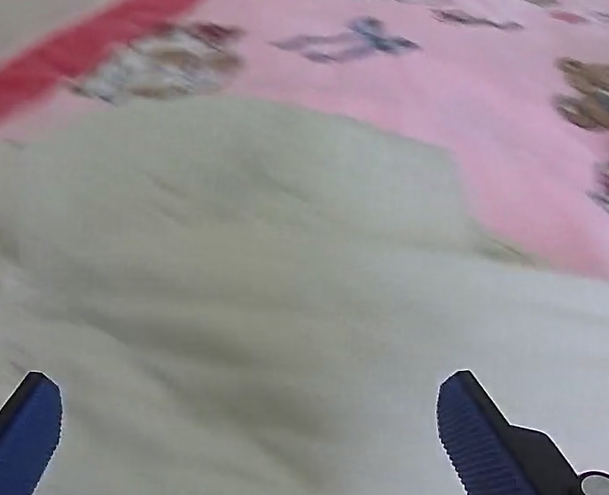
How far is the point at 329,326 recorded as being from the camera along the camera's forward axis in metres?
0.29

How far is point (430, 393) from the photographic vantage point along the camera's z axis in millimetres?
259

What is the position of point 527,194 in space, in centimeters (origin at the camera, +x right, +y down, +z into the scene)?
(19.1, -4.4, 43.8)

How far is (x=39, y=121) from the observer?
52.6 centimetres

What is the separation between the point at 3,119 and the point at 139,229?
0.34 metres

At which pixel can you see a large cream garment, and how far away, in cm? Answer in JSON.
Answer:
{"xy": [253, 297], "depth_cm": 29.7}

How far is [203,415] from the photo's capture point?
0.25m

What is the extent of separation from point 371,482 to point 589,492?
0.17m

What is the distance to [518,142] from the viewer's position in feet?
1.64

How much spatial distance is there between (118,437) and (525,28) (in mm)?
808

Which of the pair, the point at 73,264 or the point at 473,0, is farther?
the point at 473,0

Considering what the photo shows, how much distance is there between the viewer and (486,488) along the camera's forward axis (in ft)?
0.29

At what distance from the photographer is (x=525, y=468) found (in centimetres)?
7.8

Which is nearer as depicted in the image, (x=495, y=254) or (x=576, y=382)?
(x=576, y=382)

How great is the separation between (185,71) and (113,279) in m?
0.37

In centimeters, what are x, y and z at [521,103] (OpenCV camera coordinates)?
(24.8, -16.0, 56.7)

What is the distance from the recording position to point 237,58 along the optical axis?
627 millimetres

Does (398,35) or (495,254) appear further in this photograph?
(398,35)
